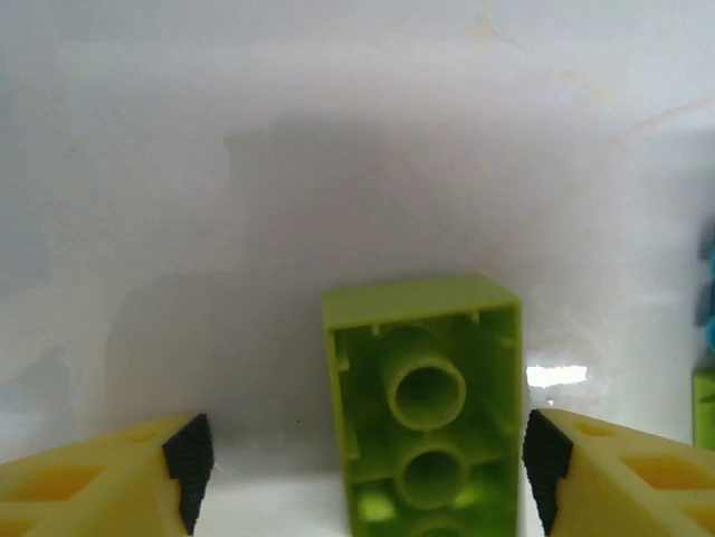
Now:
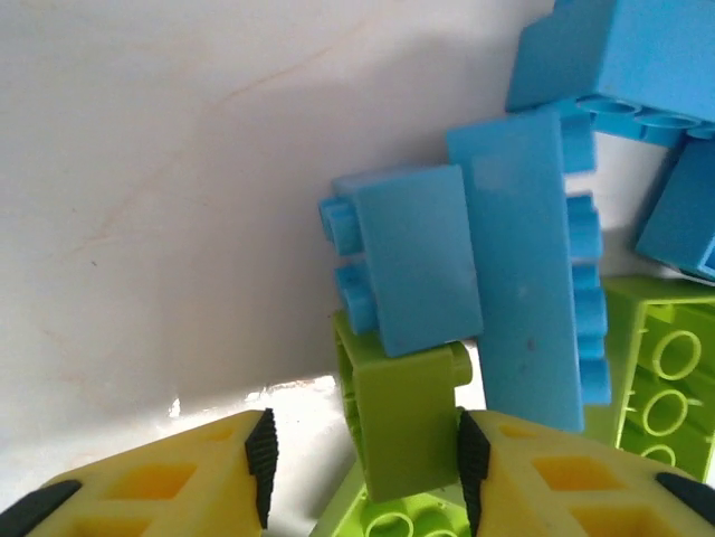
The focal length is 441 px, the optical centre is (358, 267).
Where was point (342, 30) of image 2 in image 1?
out of view
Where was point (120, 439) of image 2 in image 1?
hidden
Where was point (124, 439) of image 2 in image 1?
hidden
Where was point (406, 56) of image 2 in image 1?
out of view
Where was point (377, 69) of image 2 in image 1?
out of view
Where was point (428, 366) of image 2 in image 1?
out of view
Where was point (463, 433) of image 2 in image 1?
on the gripper
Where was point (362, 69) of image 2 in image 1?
out of view
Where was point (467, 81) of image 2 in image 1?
out of view
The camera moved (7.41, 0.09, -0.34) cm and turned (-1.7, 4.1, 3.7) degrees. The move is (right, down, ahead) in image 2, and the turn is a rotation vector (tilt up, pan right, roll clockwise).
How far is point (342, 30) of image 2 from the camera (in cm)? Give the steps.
Same point in image 1: out of view, so can't triangulate
Depth by eye ~ 9.5 cm
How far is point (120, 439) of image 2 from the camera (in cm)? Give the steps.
Same point in image 1: hidden, so can't triangulate
Depth by eye ~ 10.6 cm
